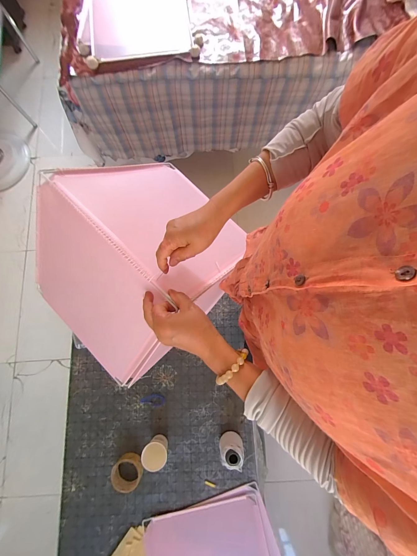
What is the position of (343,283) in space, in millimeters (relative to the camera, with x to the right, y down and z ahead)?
(94, 4, 167)

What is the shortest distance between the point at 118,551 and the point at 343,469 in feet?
2.940

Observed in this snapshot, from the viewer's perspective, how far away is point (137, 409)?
0.800 metres

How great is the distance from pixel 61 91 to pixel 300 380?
1.237m

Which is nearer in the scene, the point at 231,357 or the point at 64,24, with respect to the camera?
the point at 231,357

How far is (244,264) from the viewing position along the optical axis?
0.381 m

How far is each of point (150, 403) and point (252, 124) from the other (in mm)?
1176

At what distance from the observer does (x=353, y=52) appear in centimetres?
84.4

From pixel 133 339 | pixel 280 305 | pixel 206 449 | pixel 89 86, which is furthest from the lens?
pixel 89 86

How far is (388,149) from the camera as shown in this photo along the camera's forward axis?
0.510ft

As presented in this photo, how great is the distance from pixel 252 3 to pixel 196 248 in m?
1.161

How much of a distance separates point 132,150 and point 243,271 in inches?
41.21

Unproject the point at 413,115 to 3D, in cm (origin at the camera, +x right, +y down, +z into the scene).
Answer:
(12.7, -10.1, 14.9)

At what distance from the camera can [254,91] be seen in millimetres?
900

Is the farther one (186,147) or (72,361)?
(186,147)

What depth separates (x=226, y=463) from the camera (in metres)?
0.685

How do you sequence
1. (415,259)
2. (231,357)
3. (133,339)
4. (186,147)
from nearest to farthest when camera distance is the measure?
(415,259) → (231,357) → (133,339) → (186,147)

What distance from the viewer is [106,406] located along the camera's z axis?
2.653 feet

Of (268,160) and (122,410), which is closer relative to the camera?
(268,160)

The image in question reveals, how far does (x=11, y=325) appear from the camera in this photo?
1338 mm

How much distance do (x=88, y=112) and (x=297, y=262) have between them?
1.141 m

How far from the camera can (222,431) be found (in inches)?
30.66

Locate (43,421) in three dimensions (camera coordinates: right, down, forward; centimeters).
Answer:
(-89.4, 77.5, 129.9)
